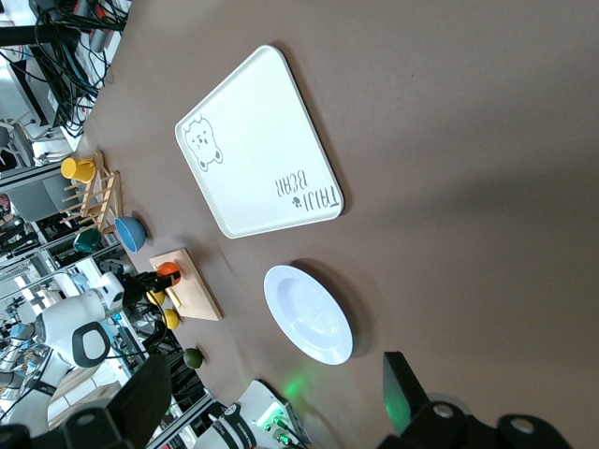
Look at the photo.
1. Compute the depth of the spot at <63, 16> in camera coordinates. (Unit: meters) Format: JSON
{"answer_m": 0.77}
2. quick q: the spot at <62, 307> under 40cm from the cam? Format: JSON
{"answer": false}
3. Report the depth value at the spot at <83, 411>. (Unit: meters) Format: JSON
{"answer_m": 0.11}
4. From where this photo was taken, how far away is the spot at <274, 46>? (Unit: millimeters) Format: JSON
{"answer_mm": 498}
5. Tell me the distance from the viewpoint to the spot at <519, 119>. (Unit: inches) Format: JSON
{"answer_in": 13}
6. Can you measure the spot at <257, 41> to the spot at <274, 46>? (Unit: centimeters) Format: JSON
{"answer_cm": 3}
